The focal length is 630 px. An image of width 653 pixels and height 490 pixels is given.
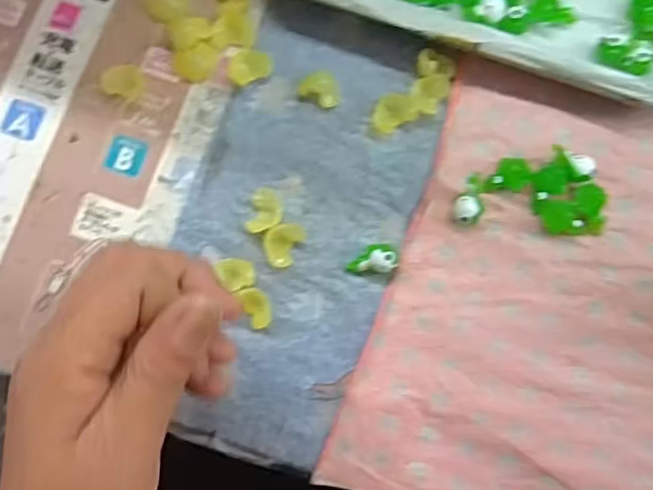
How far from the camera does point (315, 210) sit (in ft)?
1.090

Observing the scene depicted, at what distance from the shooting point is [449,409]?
0.318 meters

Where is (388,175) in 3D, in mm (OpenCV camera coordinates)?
(33, -37, 333)

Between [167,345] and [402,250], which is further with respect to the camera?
[402,250]

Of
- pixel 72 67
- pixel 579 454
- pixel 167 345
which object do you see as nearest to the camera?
pixel 167 345

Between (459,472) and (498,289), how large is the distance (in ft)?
0.314

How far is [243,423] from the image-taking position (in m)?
0.319

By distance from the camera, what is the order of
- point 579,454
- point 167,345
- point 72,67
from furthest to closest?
point 72,67
point 579,454
point 167,345

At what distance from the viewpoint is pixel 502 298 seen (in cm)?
32.6

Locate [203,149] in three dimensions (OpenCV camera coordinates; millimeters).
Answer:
(-66, -52, 339)

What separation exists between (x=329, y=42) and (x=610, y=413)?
0.248m

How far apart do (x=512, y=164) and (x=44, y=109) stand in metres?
0.252

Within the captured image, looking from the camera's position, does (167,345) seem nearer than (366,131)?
Yes

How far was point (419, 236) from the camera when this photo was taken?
32.9 centimetres

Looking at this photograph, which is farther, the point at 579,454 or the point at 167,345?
the point at 579,454

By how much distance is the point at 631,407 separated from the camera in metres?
0.316

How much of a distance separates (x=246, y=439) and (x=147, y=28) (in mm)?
230

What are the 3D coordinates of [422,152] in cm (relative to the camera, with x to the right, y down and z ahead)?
(5.2, -5.0, 33.4)

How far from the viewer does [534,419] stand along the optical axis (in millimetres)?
318

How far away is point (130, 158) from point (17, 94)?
0.073 m

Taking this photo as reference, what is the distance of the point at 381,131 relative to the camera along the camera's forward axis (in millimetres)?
335

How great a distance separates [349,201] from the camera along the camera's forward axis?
333mm

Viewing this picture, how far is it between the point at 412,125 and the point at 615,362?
0.164 meters
